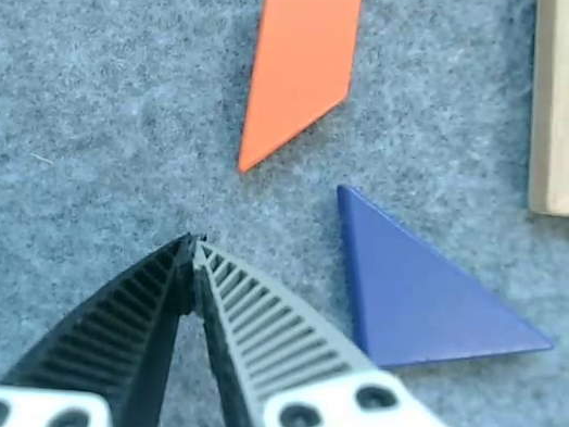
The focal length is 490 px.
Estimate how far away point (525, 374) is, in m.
0.127
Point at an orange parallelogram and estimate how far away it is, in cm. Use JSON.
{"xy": [306, 47], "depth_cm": 12.5}
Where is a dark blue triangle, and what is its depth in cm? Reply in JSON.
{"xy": [417, 296], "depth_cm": 12.1}
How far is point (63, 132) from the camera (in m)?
0.134
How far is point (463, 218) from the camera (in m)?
0.131
